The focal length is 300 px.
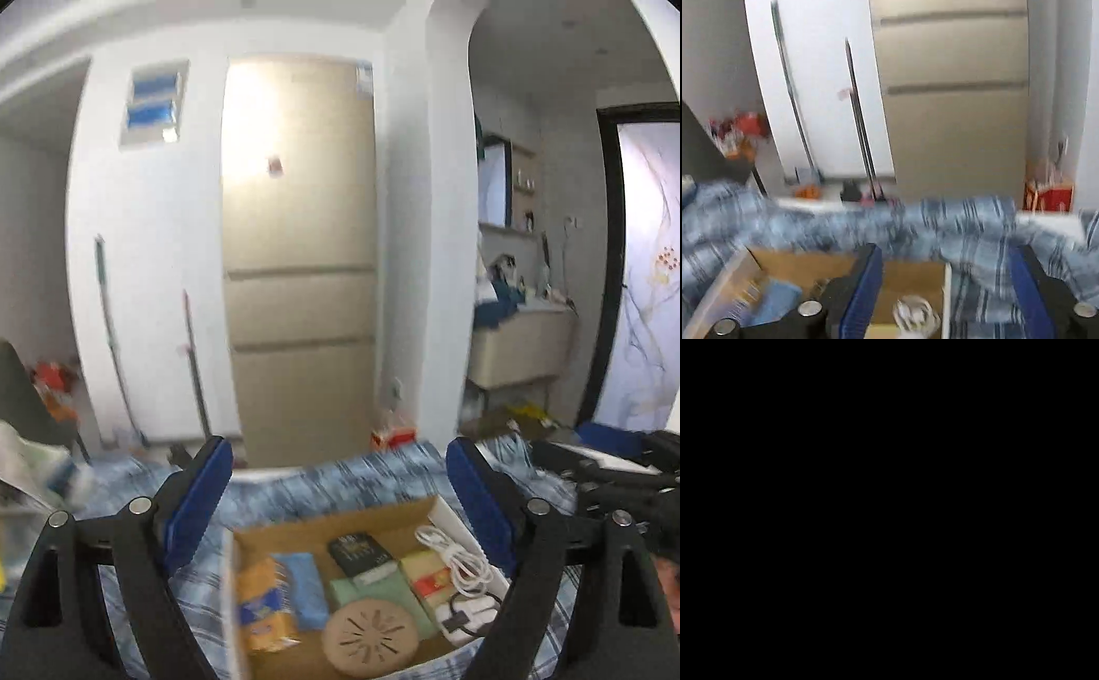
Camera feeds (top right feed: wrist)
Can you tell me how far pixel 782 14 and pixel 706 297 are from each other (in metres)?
1.58

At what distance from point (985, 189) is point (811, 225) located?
0.90 meters

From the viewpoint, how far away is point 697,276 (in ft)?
1.03

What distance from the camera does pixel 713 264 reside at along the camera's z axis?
0.34 meters

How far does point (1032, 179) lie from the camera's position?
1284mm

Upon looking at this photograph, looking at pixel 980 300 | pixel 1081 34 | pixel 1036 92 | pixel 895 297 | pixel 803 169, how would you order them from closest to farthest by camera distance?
pixel 980 300 → pixel 895 297 → pixel 1081 34 → pixel 1036 92 → pixel 803 169

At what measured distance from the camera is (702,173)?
0.98m

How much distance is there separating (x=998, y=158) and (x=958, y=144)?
0.16 metres

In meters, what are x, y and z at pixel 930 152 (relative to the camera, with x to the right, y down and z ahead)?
(0.148, -0.062, 1.133)

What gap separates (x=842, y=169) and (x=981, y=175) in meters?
1.01

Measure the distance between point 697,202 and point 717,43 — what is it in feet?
9.83

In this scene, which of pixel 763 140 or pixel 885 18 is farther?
pixel 763 140

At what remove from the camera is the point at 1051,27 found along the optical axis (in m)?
1.21

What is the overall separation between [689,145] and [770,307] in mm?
928

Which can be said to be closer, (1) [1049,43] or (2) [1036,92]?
(1) [1049,43]

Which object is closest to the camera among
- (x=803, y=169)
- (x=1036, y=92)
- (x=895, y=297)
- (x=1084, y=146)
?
(x=895, y=297)

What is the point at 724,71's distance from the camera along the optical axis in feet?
9.13

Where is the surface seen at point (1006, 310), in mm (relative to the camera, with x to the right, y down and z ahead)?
(104, 134, 248)

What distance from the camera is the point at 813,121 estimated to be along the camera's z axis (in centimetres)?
176.0

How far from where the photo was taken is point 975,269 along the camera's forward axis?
292mm

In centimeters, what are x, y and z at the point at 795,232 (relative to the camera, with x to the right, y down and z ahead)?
(-13.0, 8.4, 39.1)

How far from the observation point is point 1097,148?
103.9 cm

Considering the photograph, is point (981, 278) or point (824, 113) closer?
point (981, 278)
